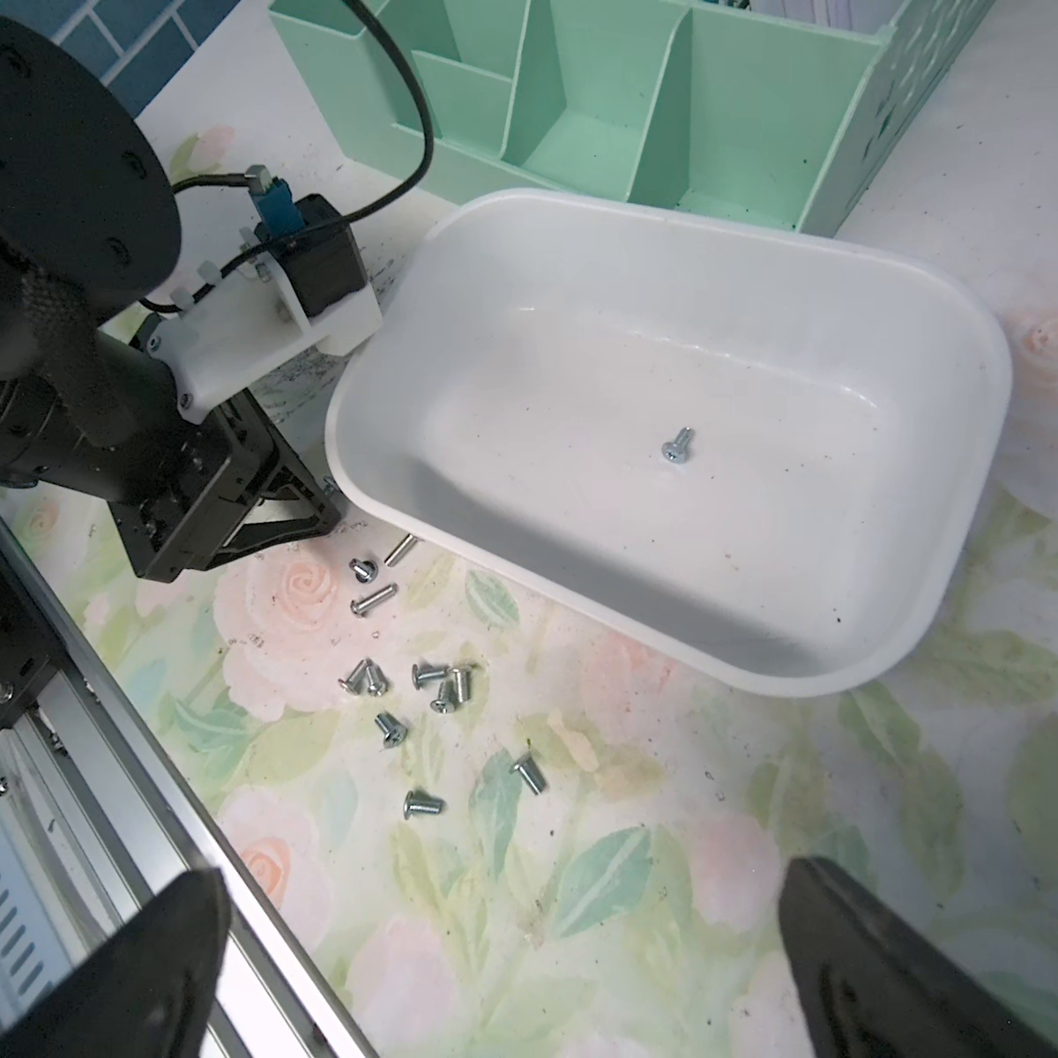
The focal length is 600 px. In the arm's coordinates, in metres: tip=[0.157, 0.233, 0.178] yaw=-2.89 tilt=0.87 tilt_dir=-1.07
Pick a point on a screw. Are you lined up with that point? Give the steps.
Screw: pixel (418, 802)
Going straight down, the gripper lands at: (602, 831)
Error right in the image ≈ -0.081 m
Error up in the image ≈ 0.010 m
Image right, in the arm's axes = (cos(yaw), sin(yaw)) = (cos(-2.89), sin(-2.89)) = (-0.969, -0.249)
Image up, in the arm's axes = (-sin(yaw), cos(yaw)) = (0.249, -0.969)
Move = error right × image right + error up × image up = -0.081 × (-0.969, -0.249) + 0.010 × (0.249, -0.969) = (0.081, 0.010) m
Target = tip + move = (0.157, 0.233) + (0.081, 0.010) = (0.238, 0.243) m
Distance to move = √(0.081² + 0.010²) = 0.082 m
Lined up (within 0.02 m)? 0.082 ≥ 0.02, so no
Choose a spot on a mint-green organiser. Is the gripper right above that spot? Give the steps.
Mint-green organiser: pixel (682, 104)
Going straight down, the gripper lands at: (602, 831)
Error right in the image ≈ 0.064 m
Error up in the image ≈ 0.302 m
Image right, in the arm's axes = (cos(yaw), sin(yaw)) = (cos(-2.89), sin(-2.89)) = (-0.969, -0.249)
Image up, in the arm's axes = (-sin(yaw), cos(yaw)) = (0.249, -0.969)
Move = error right × image right + error up × image up = 0.064 × (-0.969, -0.249) + 0.302 × (0.249, -0.969) = (0.013, -0.309) m
Target = tip + move = (0.157, 0.233) + (0.013, -0.309) = (0.170, -0.076) m
Distance to move = √(0.013² + (-0.309)²) = 0.309 m
Lined up (within 0.02 m)? 0.309 ≥ 0.02, so no
